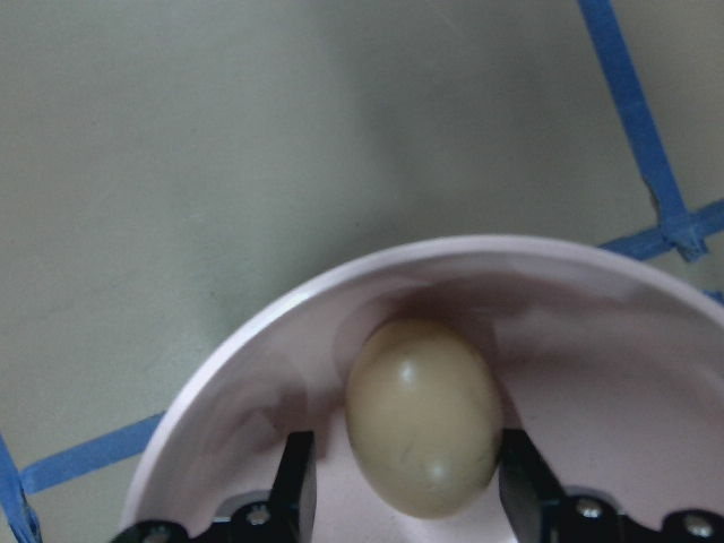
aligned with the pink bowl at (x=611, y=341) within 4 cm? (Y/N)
N

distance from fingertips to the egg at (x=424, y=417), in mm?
28 mm

